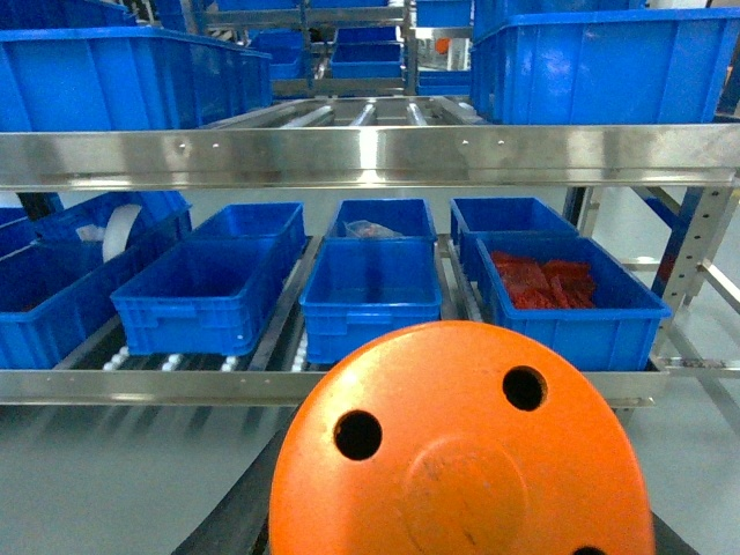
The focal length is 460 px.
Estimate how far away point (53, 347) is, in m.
1.10
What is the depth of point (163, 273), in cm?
133.3
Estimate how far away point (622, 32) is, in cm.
67.2
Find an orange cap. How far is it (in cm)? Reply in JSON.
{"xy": [463, 444], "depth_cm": 7.4}
